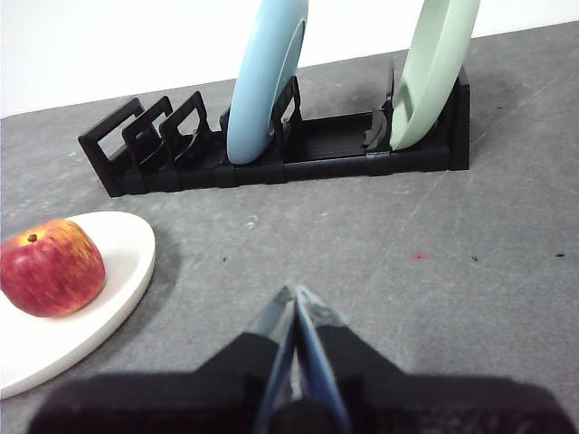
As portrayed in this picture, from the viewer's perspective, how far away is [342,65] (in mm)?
708

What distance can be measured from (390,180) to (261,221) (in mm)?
130

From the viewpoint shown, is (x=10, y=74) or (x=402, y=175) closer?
(x=402, y=175)

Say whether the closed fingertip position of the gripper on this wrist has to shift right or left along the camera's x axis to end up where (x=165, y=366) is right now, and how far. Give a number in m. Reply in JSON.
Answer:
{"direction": "left", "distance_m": 0.087}

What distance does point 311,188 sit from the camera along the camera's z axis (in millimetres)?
409

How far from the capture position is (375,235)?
0.33 metres

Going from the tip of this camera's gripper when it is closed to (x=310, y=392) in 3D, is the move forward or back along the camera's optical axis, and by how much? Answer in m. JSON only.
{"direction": "back", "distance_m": 0.032}

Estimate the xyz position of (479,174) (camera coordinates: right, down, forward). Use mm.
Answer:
(163, -37, 366)

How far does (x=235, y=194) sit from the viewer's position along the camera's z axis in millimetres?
432

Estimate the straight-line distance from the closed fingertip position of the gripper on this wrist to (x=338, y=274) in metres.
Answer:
0.17

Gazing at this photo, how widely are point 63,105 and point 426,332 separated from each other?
3.030 ft

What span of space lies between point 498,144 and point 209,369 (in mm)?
396

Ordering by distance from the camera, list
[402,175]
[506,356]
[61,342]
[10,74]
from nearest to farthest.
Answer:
1. [506,356]
2. [61,342]
3. [402,175]
4. [10,74]

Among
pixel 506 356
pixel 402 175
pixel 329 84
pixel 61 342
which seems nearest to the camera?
pixel 506 356

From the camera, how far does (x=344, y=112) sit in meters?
0.55

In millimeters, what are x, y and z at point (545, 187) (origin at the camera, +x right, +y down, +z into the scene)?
(201, -23, 331)

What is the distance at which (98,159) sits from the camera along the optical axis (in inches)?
18.08

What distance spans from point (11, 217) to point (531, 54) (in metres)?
0.71

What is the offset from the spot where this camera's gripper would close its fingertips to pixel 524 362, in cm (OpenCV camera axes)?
(12.2, 5.3, 8.6)

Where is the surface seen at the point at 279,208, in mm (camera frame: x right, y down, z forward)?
(-17, -7, 393)

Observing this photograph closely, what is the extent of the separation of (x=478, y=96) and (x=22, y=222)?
566mm

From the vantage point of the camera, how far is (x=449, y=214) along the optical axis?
33.0 cm

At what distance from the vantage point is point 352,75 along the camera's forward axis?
0.65 m

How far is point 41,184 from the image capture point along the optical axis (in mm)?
567

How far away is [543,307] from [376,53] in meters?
0.58

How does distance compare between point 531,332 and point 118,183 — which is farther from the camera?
point 118,183

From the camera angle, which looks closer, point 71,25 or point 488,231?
point 488,231
